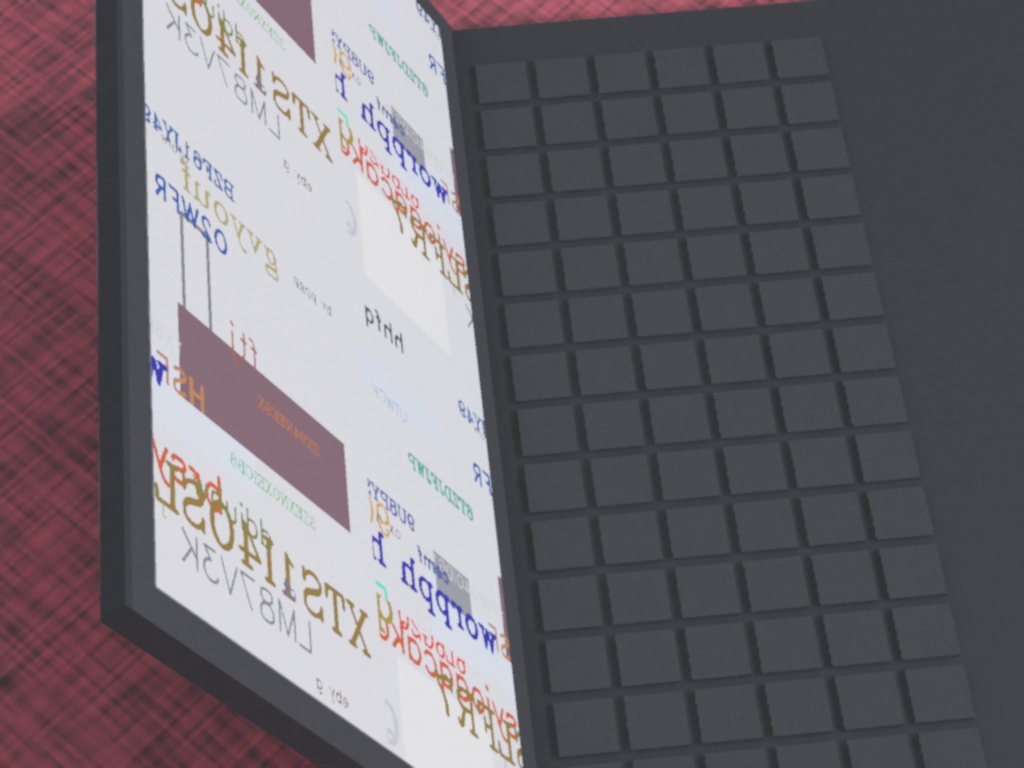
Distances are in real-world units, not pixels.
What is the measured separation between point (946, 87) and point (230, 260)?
288 mm

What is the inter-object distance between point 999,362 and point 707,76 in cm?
13.7

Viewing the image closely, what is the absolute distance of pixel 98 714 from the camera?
2.267 feet

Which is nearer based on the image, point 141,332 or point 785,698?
point 141,332

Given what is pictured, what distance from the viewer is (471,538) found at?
0.681 metres

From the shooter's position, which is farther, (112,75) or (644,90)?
(644,90)

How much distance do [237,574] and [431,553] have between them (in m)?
0.107

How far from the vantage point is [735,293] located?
2.472 feet

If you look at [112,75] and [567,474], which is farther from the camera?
[567,474]

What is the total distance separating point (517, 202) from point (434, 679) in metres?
0.197

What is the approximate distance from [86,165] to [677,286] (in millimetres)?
193

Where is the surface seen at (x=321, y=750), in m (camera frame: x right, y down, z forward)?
(-0.043, 0.082, 0.568)

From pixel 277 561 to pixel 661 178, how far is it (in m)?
0.250

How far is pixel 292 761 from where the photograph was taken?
0.682 m

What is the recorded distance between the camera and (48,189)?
796 mm

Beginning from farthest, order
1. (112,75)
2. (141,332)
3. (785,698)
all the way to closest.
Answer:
(785,698) → (112,75) → (141,332)

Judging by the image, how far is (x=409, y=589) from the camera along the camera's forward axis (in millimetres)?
633

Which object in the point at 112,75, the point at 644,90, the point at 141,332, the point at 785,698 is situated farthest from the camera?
the point at 644,90

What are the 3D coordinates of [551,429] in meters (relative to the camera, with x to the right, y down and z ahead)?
(0.011, 0.013, 0.727)

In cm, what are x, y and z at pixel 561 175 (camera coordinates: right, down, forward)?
(1.5, -6.4, 78.0)

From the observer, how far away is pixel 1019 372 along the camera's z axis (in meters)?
0.737

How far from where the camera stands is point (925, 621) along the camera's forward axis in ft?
2.262

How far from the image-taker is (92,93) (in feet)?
2.685
